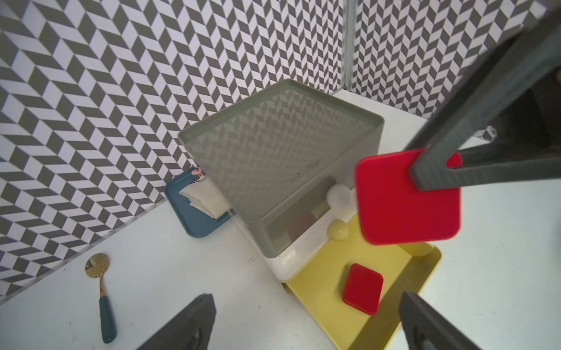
**Question:** fingers to the held box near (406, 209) how far
Answer in a sentence.
**Answer:** From the fingertips, the distance to the held box comes to 0.076 meters.

